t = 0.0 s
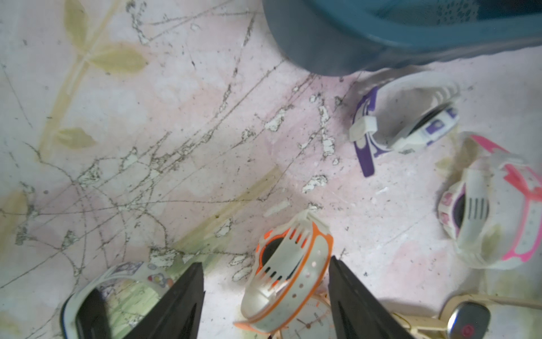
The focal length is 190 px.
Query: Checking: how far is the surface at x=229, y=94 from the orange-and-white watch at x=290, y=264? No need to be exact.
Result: Roughly 0.10 m.
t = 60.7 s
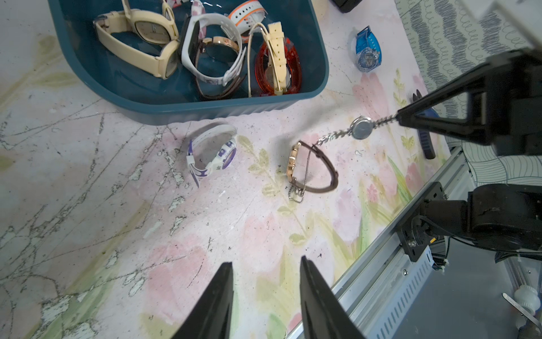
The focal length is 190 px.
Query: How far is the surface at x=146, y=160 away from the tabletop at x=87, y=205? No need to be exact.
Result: Roughly 0.06 m.
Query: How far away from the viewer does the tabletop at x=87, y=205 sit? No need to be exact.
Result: Roughly 0.16 m.
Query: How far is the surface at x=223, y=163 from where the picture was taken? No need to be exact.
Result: Roughly 0.20 m.
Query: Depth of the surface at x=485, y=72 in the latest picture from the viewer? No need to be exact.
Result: Roughly 0.16 m.
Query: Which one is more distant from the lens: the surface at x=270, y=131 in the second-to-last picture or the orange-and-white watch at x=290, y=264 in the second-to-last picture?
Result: The surface at x=270, y=131 in the second-to-last picture.
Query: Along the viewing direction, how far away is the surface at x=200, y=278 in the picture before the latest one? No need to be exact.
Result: Roughly 0.09 m.
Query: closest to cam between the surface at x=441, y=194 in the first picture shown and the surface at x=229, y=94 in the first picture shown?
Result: The surface at x=229, y=94 in the first picture shown.
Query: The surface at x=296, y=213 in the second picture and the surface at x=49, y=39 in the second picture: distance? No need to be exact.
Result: Roughly 0.30 m.
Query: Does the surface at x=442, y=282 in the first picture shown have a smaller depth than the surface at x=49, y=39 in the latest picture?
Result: Yes.
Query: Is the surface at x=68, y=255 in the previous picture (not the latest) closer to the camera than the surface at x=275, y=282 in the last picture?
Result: Yes.
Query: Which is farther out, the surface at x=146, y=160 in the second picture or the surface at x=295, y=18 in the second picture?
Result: The surface at x=295, y=18 in the second picture.
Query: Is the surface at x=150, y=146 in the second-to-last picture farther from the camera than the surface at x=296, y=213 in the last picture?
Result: No.
